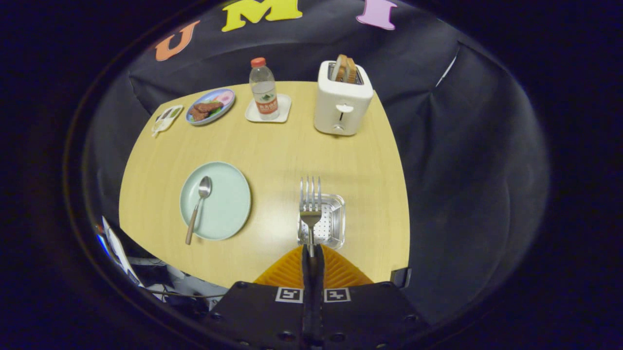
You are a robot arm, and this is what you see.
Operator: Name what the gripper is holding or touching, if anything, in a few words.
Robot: A metal fork.
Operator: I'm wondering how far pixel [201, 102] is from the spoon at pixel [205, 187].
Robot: Approximately 414 millimeters.
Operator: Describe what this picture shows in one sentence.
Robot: A fisheye view from a gripper shows a light wooden table with a white toaster holding bread, a bottle with a red cap, plates, a spoon, a fork and a clear tray, with dark fabric and colorful letters behind it.
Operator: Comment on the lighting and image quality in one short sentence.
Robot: The table is evenly lit and fairly clear, though the fisheye lens distorts the view and leaves dark edges.
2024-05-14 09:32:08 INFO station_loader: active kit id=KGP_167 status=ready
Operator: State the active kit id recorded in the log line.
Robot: The active kit id is KGP_167.
